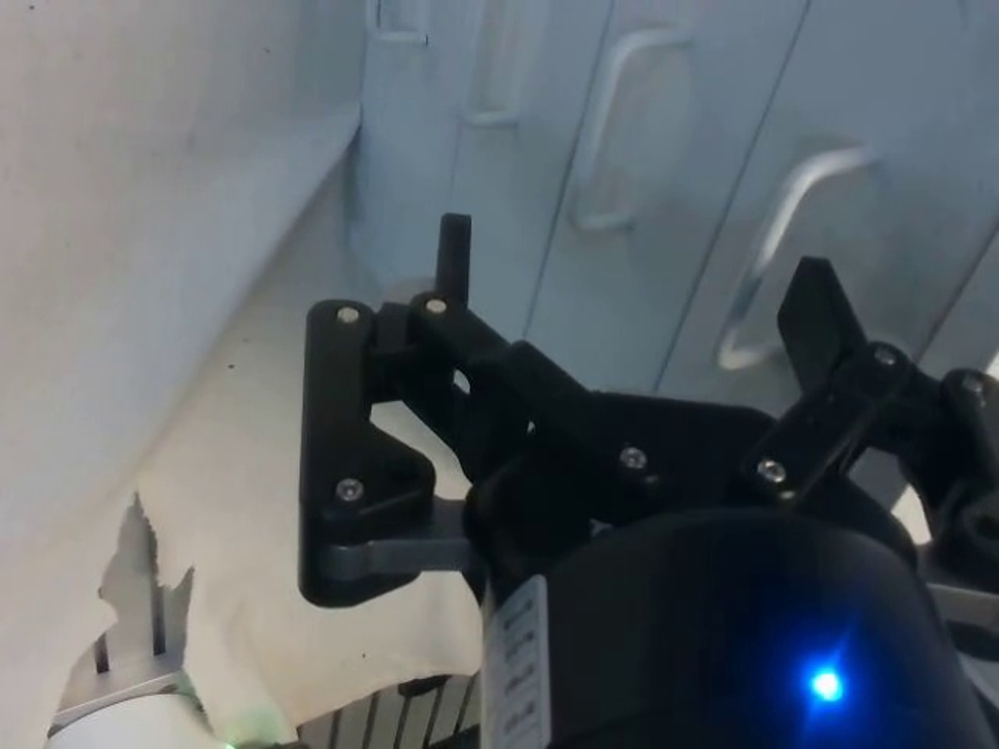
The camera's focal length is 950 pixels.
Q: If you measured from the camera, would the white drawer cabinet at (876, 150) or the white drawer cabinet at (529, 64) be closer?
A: white drawer cabinet at (876, 150)
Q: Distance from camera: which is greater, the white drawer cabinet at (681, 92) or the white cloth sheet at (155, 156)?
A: white cloth sheet
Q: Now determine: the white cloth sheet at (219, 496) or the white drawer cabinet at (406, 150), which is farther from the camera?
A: white cloth sheet
